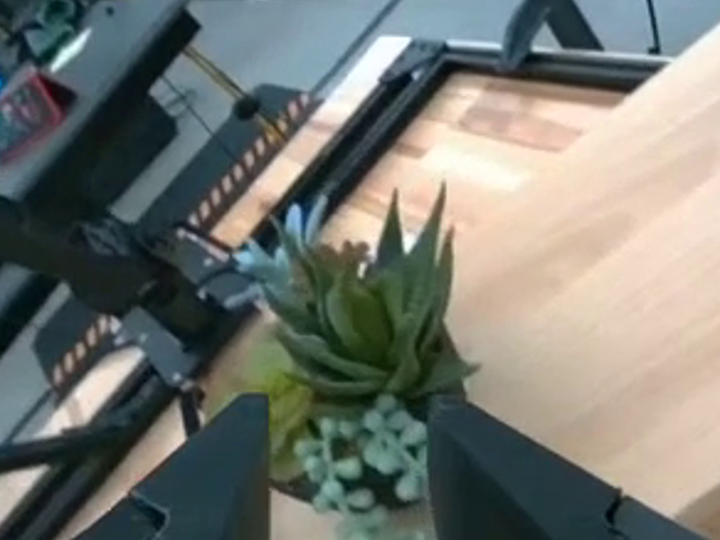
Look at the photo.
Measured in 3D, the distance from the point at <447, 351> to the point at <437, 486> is twenty-two centimetres.
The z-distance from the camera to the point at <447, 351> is thirty-two centimetres.
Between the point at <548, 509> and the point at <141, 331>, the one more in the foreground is the point at <548, 509>.
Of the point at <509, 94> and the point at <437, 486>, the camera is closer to the point at <437, 486>.
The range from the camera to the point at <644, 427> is thirty-one centimetres.
